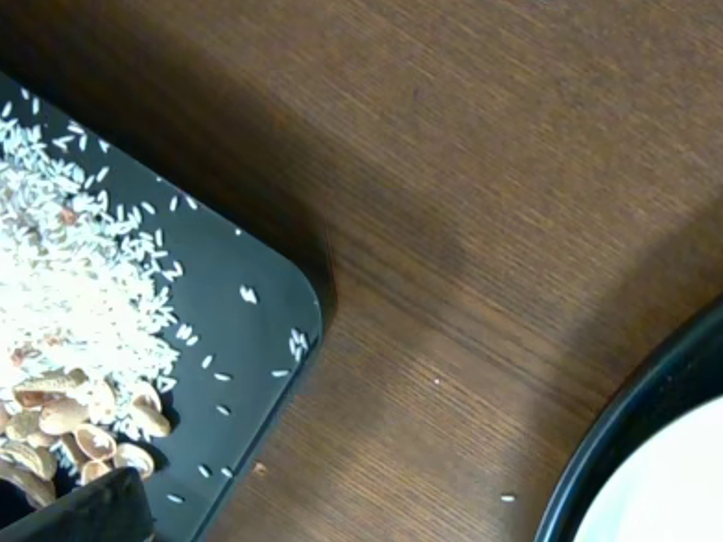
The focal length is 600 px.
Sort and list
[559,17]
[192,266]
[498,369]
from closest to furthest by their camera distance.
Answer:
[559,17], [498,369], [192,266]

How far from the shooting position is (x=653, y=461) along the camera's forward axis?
0.681 ft

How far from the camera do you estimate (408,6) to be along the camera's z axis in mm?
224

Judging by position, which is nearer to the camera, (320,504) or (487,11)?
(487,11)

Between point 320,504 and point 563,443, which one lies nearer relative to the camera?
point 563,443

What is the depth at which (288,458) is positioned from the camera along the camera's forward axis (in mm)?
260

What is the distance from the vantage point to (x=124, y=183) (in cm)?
25.6

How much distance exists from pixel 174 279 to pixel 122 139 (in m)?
0.061

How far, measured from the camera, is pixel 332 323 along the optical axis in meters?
0.247

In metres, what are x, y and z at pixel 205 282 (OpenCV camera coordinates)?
(-0.062, 0.005, 0.253)

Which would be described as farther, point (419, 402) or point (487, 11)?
point (419, 402)

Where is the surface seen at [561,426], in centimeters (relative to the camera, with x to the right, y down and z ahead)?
(7.9, 6.2, 22.8)

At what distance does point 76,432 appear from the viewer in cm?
27.3

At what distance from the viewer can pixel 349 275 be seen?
243 millimetres

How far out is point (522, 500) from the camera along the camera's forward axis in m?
0.236

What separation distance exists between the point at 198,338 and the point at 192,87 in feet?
0.331

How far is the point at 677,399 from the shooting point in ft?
0.682

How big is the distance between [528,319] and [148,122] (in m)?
0.172

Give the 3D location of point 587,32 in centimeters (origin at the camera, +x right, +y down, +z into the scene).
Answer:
(8.2, -8.6, 20.9)

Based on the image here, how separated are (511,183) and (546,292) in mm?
44

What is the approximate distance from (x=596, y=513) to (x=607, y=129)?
14.3 cm

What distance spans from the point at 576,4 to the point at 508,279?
10.3 cm

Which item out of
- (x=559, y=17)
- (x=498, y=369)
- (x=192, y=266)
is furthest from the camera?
(x=192, y=266)
